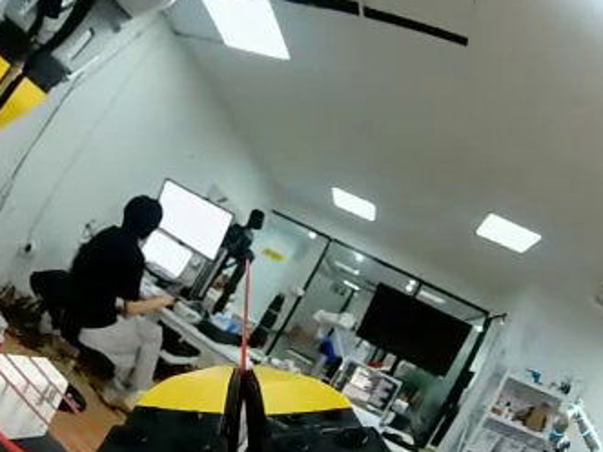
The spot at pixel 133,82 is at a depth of 281 cm.
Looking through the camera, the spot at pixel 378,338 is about 216 cm away.
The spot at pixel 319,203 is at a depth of 579 cm.
